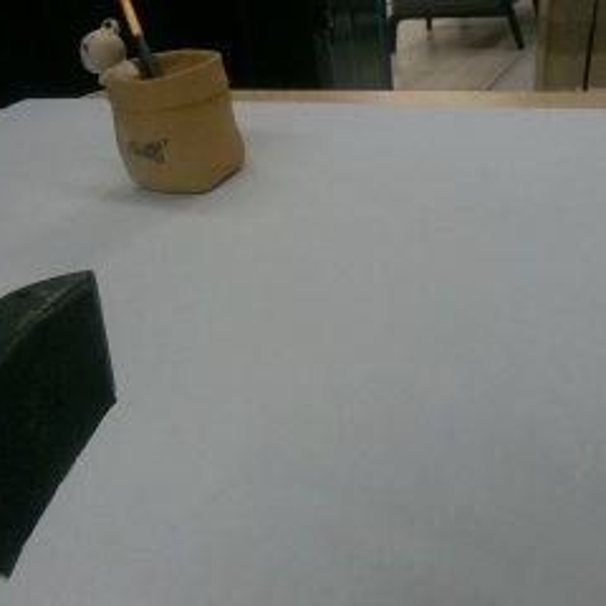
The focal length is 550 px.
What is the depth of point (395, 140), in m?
0.400
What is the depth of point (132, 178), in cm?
38.8
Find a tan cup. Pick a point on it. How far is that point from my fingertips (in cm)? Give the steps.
Where the fingertips would meet: pixel (386, 334), depth: about 11.2 cm
Tan cup: pixel (175, 119), depth: about 34.0 cm
Forward = object depth - fingertip depth = 34.0 - 11.2 = 22.8 cm
Right of the fingertips: about -11.2 cm
Down from the fingertips: about -12.0 cm
Straight-line distance = sqrt(forward^2 + right^2 + down^2) = sqrt(22.8^2 + (-11.2)^2 + (-12.0)^2) = 28.1 cm
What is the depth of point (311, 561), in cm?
15.3
